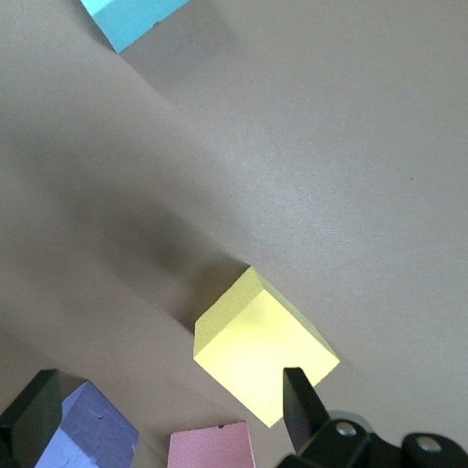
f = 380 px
If a finger tracing straight across the picture must touch the pink block at column 219, row 446 before the light blue block at column 124, row 19, does it start from the right or left? Answer: Right
To tow the purple block at column 94, row 436 toward the nearer side edge of the picture, do you pull it left? Answer: Yes
If someone named the wrong side of the purple block at column 94, row 436 for the yellow block at column 252, row 335 from the camera's view, which side would a correction say: left or right? Answer: Right
With the gripper at the image centre, which of its sides is more likely to bump the light blue block at column 124, row 19, right or left? Answer: Left
